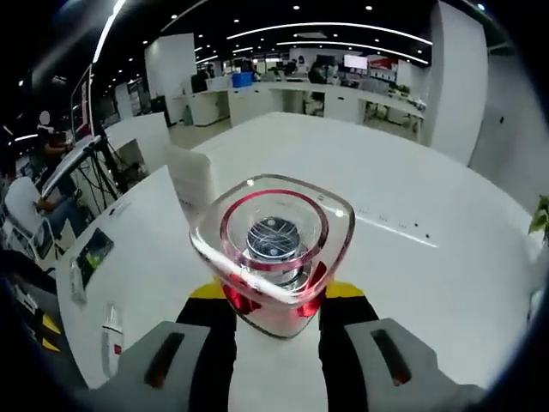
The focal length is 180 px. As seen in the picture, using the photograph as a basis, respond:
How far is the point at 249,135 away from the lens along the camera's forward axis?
2.043 ft

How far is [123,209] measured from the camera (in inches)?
13.61

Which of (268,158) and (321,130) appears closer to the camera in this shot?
(268,158)

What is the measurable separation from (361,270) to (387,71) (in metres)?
5.677

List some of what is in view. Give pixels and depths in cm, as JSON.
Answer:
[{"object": "white table", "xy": [413, 257], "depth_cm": 22.3}]

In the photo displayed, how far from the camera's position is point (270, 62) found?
13.432 ft

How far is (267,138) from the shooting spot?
0.585m

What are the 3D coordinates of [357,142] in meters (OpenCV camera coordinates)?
(0.277, -0.203, 0.551)

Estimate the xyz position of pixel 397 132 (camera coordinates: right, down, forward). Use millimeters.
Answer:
(2454, -1414, 2866)

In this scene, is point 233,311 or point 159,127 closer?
point 233,311

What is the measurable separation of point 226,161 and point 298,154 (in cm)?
19.7

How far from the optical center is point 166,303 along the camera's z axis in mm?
190

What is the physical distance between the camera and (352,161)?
1.477 ft

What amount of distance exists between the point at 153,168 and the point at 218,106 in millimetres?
2242

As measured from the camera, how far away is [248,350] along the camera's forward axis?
152mm

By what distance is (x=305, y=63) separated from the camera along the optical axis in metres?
3.947

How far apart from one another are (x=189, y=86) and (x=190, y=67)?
667 millimetres

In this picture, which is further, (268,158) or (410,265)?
(268,158)
